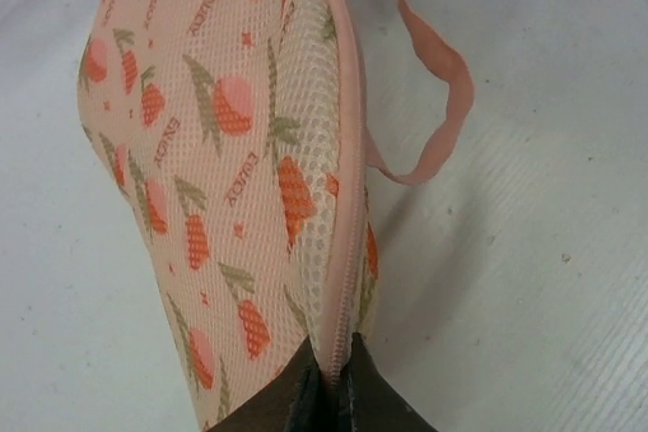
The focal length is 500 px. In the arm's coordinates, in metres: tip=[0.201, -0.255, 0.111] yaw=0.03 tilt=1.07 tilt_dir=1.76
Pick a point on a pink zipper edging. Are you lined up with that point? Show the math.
Pink zipper edging: at (350, 221)
Going straight down, the gripper lands at: (407, 348)
Gap right in the picture ≈ 0.010 m (measured in the arm's xy plane; from this camera angle, the point appears left of the landing spot)
Gap up in the picture ≈ 0.029 m
Picture right, in the arm's axes = (cos(yaw), sin(yaw)) = (cos(0.03), sin(0.03)) = (1.000, 0.030)
Picture up, in the arm's axes = (-sin(yaw), cos(yaw)) = (-0.030, 1.000)
Move = gap right × picture right + gap up × picture up = 0.010 × (1.000, 0.030) + 0.029 × (-0.030, 1.000) = (0.009, 0.029) m
New position = tip + move = (0.201, -0.255) + (0.009, 0.029) = (0.210, -0.226) m
Length of the move = √(0.009² + 0.029²) = 0.030 m
Lined up (within 0.02 m)? 0.030 ≥ 0.02, so no
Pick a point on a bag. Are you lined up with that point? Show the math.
Bag: at (223, 91)
Going straight down, the gripper lands at: (407, 348)
Gap right in the picture ≈ -0.052 m
Gap up in the picture ≈ 0.095 m
Picture right, in the arm's axes = (cos(yaw), sin(yaw)) = (cos(0.03), sin(0.03)) = (1.000, 0.030)
Picture up, in the arm's axes = (-sin(yaw), cos(yaw)) = (-0.030, 1.000)
Move = gap right × picture right + gap up × picture up = -0.052 × (1.000, 0.030) + 0.095 × (-0.030, 1.000) = (-0.055, 0.093) m
New position = tip + move = (0.201, -0.255) + (-0.055, 0.093) = (0.146, -0.162) m
Length of the move = √((-0.055)² + 0.093²) = 0.108 m
Lined up (within 0.02 m)? 0.108 ≥ 0.02, so no
